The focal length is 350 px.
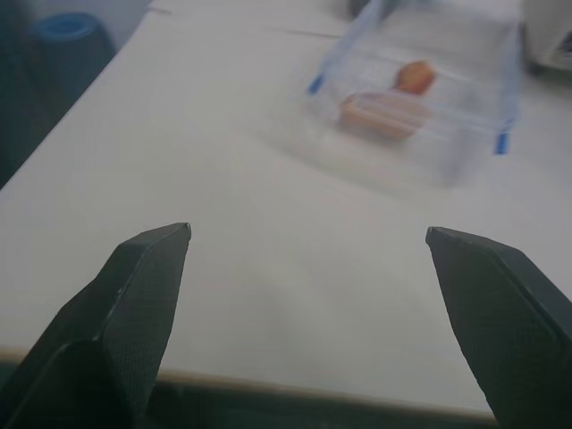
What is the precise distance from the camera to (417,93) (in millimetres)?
313

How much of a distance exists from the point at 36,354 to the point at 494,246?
8.8cm

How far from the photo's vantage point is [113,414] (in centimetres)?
6.1

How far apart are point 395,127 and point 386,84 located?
0.061 m

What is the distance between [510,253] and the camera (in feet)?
0.238

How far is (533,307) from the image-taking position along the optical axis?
0.061 metres

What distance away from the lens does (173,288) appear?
0.282ft

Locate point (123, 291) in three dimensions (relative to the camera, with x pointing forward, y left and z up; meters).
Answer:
(0.062, 0.029, -0.013)

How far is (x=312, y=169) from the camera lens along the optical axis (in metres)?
0.260

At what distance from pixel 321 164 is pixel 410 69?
14.4 cm

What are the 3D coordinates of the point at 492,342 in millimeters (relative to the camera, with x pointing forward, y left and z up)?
(70, -42, -26)

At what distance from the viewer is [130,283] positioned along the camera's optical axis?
6.4cm

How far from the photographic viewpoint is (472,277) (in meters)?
0.078

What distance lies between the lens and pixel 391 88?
1.045 ft

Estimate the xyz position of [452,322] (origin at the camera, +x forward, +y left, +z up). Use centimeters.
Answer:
(8.7, -4.1, -2.6)

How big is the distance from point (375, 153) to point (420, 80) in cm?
10.0

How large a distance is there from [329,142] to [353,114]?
1.55 inches

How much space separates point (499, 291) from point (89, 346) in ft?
0.244
